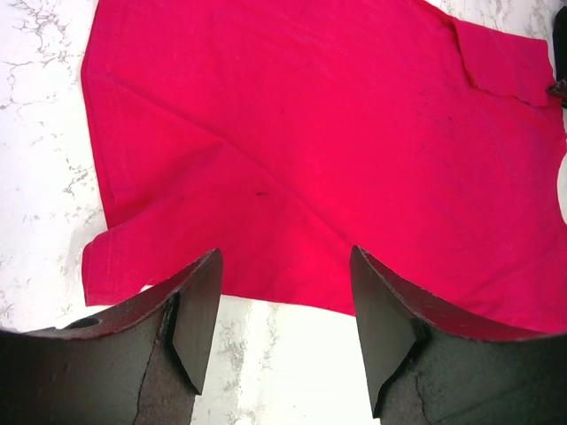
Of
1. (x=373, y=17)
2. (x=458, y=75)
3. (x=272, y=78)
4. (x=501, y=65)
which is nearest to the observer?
(x=272, y=78)

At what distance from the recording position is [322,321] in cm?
35.2

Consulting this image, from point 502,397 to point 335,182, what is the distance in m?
0.34

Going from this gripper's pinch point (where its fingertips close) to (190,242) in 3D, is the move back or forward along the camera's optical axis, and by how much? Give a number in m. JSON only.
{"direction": "forward", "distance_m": 0.159}

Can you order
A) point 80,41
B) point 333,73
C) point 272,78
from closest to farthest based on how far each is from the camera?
point 80,41 → point 272,78 → point 333,73

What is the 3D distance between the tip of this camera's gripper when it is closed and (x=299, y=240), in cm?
20.3

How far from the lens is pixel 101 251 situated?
26.3 centimetres

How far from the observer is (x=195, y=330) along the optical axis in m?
0.11

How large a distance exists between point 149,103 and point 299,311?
9.51 inches

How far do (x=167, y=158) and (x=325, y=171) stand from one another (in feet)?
0.53

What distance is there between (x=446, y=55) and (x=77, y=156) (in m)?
0.47

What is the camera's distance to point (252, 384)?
0.32 m

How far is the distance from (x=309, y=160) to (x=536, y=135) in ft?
1.29

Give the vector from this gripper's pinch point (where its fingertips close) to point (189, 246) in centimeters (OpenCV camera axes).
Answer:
(-8.6, 1.0, 15.8)

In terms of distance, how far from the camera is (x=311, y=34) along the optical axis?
390 millimetres

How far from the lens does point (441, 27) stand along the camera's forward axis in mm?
471

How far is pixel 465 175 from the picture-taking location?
45.5 centimetres

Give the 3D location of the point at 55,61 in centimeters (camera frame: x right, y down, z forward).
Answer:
(-19.6, -12.9, 28.9)

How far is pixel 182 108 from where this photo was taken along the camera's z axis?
0.32 meters

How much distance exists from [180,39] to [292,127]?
13.8 centimetres

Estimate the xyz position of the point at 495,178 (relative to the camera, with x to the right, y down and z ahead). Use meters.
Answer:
(0.287, -0.049, 0.476)

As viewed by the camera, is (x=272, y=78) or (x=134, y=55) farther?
(x=272, y=78)

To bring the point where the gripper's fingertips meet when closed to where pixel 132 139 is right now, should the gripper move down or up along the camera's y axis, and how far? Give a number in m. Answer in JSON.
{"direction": "up", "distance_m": 0.084}

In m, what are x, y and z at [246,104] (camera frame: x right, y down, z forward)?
(-0.042, -0.110, 0.349)

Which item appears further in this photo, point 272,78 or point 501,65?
point 501,65

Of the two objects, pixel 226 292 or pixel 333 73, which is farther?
pixel 333 73

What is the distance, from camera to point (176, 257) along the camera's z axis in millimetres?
301
